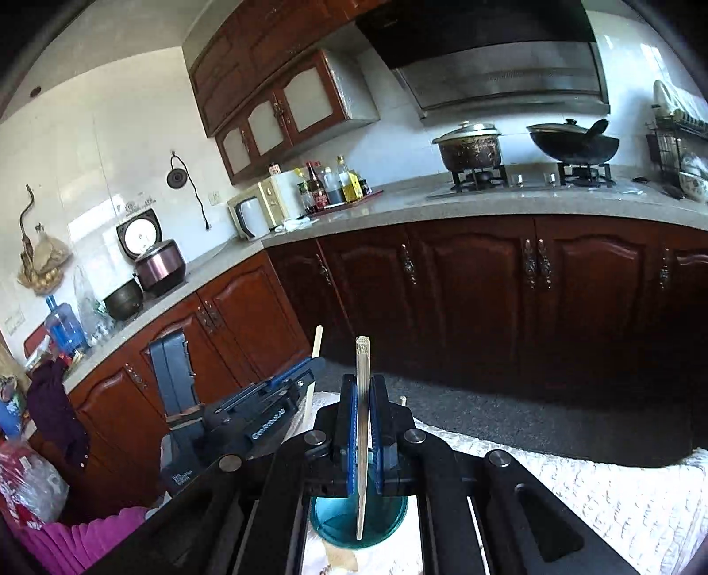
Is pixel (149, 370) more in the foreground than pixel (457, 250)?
no

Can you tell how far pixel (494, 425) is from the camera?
Maybe 0.880 m.

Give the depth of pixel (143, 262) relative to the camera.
Roughly 0.906 m.

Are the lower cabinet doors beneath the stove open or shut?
The lower cabinet doors beneath the stove are shut.

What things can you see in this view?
I can see wooden cabinets, a pot and a wok on a gas stove, a range hood, a rice cooker, bottles, a large water jug, a wooden stick, a teal cup and a white quilted cloth.

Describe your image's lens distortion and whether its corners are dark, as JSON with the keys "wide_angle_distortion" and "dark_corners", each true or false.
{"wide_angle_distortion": true, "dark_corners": true}

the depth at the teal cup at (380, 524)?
The teal cup at (380, 524) sits about 0.234 m away.

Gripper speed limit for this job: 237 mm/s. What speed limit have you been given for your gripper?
My gripper speed limit is 237 mm/s.

